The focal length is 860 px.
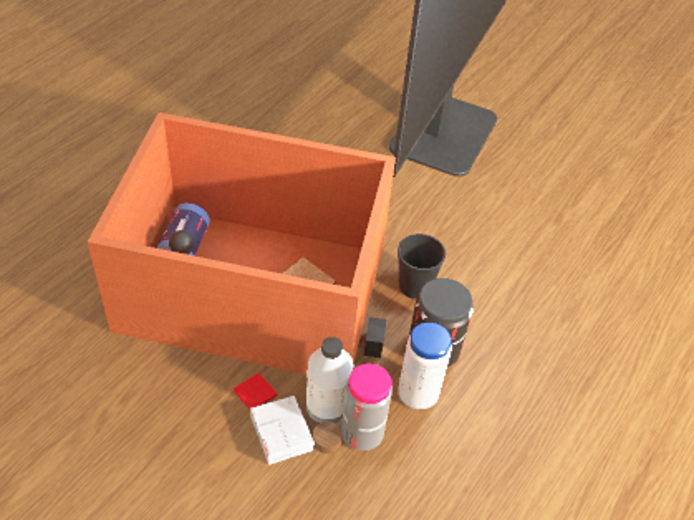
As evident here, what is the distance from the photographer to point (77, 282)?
147.2 centimetres

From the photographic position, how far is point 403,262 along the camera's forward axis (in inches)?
56.19

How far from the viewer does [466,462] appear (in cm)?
129.1

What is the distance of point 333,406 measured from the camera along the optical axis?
1.28 meters

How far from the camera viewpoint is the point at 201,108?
179.3 centimetres

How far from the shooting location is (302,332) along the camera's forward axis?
129.6cm

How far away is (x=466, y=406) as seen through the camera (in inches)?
53.42

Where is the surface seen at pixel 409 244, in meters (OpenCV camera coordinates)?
(0.107, -0.027, 1.476)

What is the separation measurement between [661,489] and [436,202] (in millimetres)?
659

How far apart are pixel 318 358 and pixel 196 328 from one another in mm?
229

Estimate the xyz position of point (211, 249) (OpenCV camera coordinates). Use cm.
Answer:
(-24.2, -1.9, 153.7)

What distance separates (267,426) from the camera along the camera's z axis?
1.28 meters

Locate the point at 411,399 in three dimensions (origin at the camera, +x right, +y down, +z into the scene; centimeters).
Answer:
(10.0, 21.7, 132.7)

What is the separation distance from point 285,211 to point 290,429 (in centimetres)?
42.3

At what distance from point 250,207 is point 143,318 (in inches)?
11.87

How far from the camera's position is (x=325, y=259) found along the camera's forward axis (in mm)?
1538

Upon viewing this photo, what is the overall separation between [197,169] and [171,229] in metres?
0.11

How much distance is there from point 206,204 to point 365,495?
613mm
